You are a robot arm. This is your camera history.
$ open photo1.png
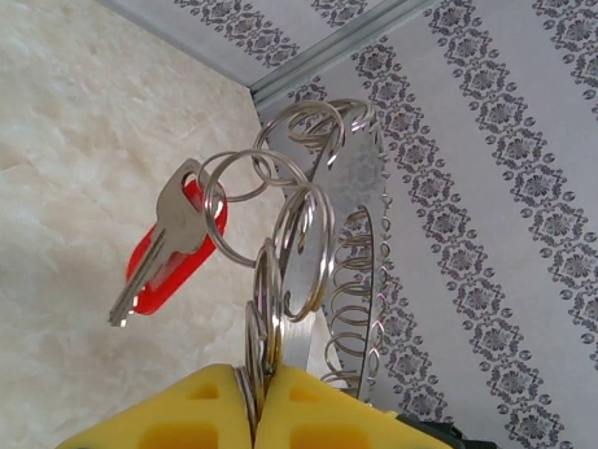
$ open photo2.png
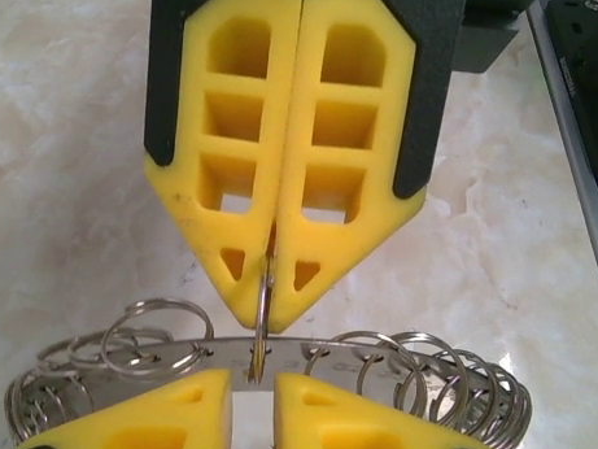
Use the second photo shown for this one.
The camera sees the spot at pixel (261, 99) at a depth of 89 mm.
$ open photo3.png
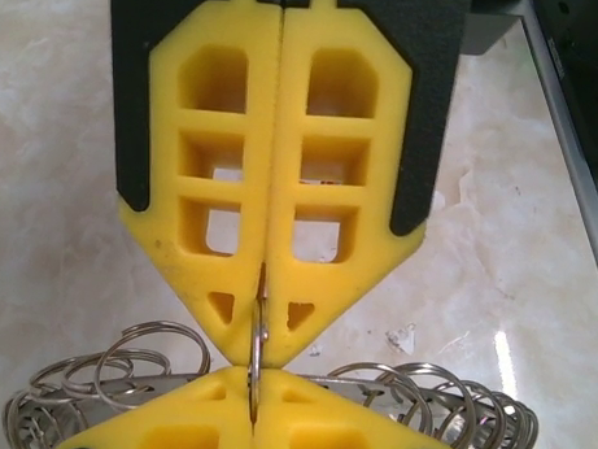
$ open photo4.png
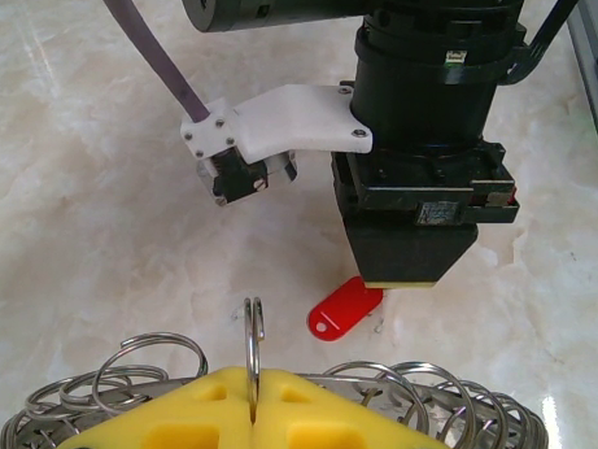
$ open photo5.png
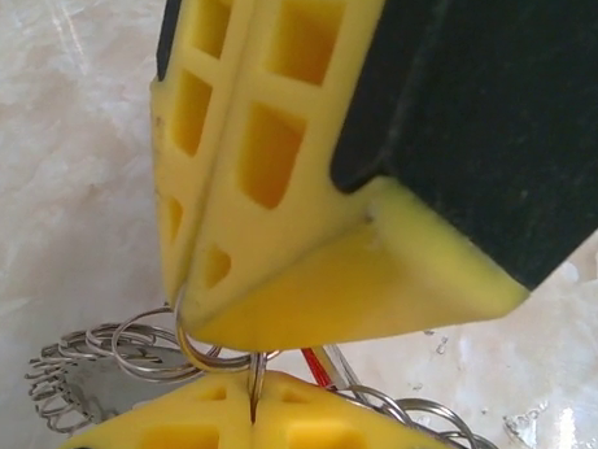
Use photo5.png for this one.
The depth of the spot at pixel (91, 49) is 415 mm.
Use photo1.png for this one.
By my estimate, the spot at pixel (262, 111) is 962 mm from the camera.
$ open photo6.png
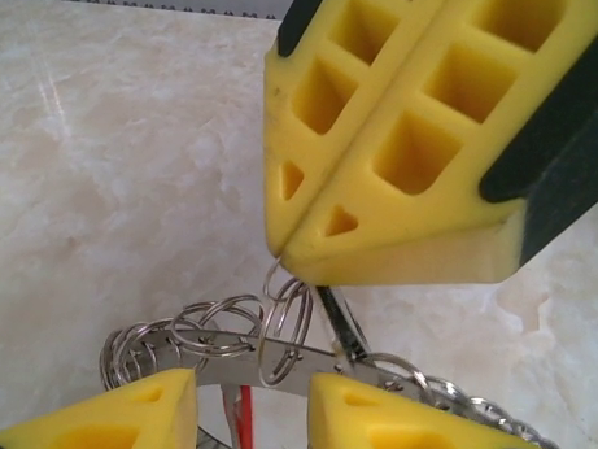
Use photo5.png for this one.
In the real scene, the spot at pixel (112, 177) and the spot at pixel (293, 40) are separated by 298 mm, point to point.
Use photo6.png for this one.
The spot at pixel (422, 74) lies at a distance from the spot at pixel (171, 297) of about 257 mm.
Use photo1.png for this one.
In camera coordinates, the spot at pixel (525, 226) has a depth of 746 mm.
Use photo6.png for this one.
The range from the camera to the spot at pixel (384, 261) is 81 mm.
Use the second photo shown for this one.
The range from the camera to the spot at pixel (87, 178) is 312 mm.
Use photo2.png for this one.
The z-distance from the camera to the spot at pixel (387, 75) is 87 mm.
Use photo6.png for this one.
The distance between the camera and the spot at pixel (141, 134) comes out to 422 mm.
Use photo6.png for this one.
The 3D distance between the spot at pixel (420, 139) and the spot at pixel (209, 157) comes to 339 mm.
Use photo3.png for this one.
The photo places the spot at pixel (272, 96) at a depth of 79 mm.
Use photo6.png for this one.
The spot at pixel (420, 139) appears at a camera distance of 78 mm.
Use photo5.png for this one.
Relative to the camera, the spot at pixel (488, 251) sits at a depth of 53 mm.
